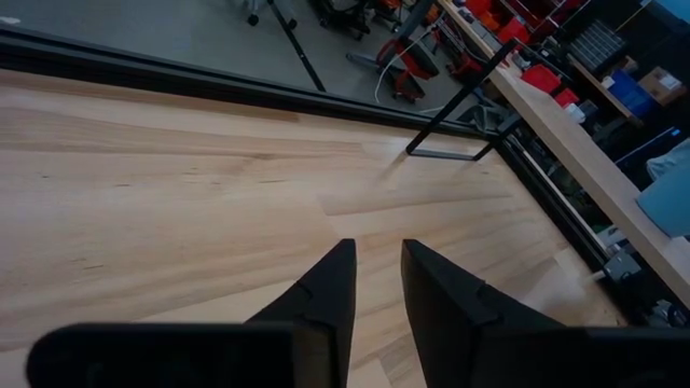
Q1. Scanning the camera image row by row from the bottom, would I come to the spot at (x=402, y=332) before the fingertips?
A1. yes

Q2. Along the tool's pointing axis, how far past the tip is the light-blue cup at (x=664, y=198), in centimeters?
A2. 23.5

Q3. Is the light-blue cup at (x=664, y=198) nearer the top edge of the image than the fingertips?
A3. yes

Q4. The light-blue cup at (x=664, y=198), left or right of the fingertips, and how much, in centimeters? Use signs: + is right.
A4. 31.2

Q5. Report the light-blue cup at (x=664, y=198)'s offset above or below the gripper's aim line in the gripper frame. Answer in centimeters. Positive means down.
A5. 6.6

